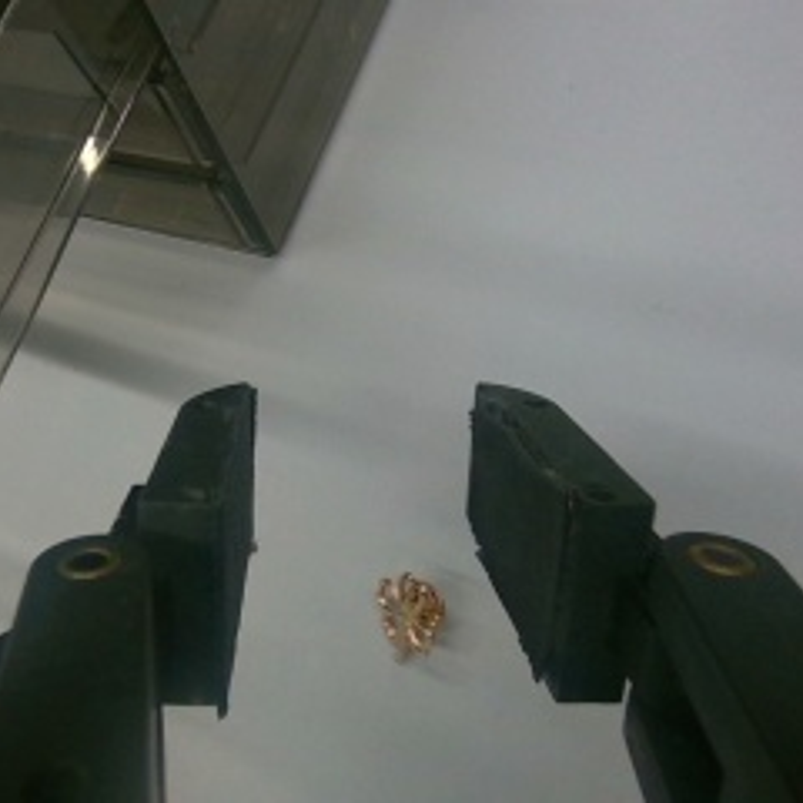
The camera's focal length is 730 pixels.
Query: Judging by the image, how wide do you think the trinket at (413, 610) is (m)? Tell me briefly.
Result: It measures about 0.014 m.
